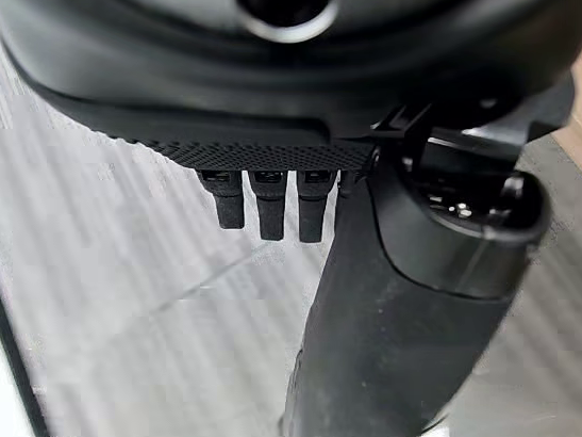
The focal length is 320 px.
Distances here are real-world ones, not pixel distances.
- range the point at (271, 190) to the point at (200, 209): 0.57 metres
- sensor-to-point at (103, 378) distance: 0.68 metres
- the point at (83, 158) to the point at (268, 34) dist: 0.90 metres
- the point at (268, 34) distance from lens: 0.05 metres
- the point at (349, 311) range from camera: 0.06 metres
